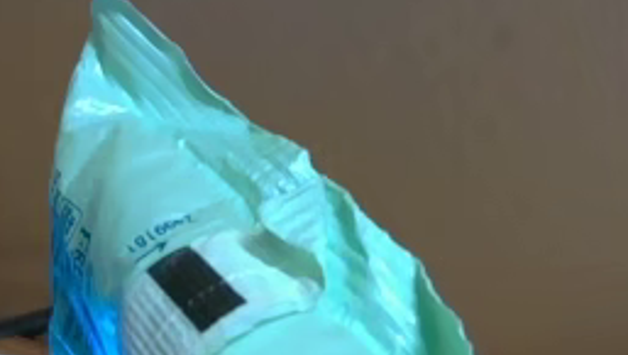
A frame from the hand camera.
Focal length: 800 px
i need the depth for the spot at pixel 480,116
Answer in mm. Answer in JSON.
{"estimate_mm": 283}
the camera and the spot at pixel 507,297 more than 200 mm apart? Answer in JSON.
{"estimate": true}
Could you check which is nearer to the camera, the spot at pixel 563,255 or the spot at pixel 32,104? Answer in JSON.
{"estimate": "spot at pixel 32,104"}
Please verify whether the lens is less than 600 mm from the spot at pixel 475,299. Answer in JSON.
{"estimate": true}
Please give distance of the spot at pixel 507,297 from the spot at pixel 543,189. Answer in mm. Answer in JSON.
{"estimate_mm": 80}
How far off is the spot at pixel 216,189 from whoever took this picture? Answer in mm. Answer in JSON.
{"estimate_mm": 86}
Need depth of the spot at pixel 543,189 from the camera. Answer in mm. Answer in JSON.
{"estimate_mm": 332}
